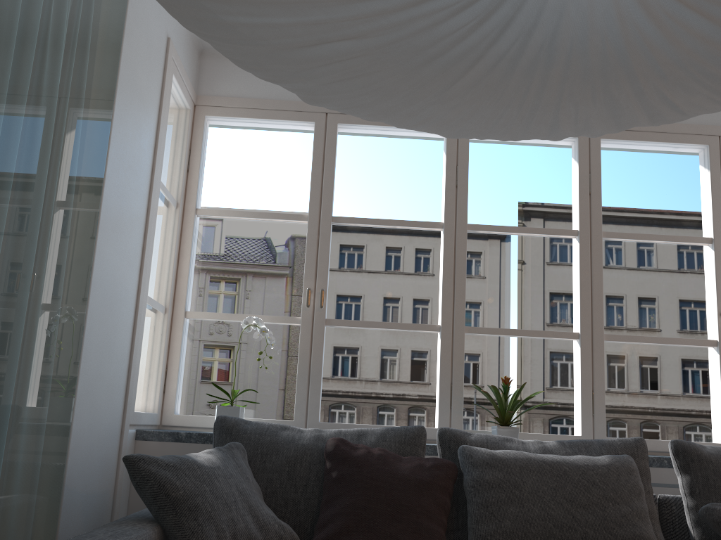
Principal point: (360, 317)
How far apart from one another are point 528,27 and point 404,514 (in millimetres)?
1573

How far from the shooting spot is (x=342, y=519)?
6.74 feet

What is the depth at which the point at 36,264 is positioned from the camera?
5.71ft

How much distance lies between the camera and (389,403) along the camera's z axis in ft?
190

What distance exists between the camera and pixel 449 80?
3.45 ft

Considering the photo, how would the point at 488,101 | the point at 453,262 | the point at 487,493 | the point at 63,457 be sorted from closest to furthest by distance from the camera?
the point at 488,101 → the point at 63,457 → the point at 487,493 → the point at 453,262

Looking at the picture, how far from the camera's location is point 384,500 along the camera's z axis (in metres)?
2.09

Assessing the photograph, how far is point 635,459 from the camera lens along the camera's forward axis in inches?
93.5

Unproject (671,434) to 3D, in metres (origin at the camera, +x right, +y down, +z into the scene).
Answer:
(23.23, 8.84, 46.53)

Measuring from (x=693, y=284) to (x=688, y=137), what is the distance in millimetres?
50274

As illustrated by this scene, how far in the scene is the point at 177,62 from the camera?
2.89 m

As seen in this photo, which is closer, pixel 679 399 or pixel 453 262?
pixel 453 262

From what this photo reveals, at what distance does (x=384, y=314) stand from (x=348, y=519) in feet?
189

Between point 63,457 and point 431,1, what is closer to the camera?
point 431,1

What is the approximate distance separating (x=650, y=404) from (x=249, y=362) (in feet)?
116

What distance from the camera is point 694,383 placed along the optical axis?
46439mm

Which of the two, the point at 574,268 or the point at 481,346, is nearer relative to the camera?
the point at 574,268

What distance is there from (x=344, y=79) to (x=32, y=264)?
43.7 inches

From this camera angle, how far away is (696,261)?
47675 millimetres

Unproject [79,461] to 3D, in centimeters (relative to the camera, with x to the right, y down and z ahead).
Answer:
(-94, 49, 209)

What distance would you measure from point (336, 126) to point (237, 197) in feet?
92.3

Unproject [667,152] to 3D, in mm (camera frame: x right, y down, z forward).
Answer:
(15317, -8195, 31103)

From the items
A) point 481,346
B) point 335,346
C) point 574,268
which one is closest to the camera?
point 574,268
